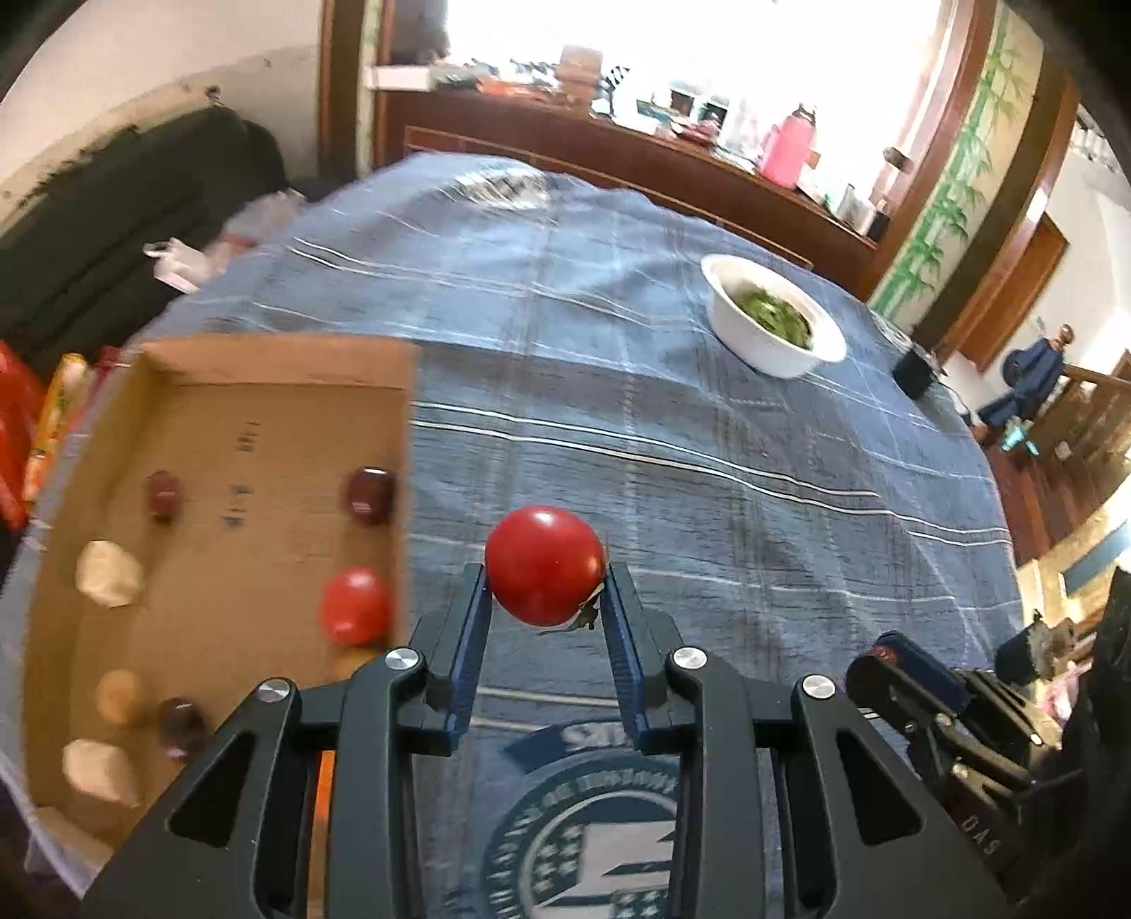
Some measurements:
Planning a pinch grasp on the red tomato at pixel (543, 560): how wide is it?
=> 3.1 cm
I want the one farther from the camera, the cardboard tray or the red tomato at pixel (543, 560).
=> the cardboard tray
